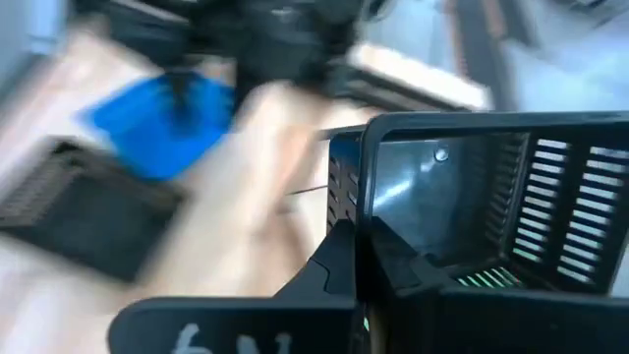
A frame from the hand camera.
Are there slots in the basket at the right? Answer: Yes
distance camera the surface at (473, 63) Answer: 213 centimeters
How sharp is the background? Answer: Very blurry
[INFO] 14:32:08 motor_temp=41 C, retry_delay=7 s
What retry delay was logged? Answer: The logged retry delay was 7 s.
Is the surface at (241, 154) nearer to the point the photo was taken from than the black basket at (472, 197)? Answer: no
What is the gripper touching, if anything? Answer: The gripper is gripping the edge of a dark plastic basket with slotted sides.
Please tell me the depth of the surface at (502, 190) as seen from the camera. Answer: 19 centimeters
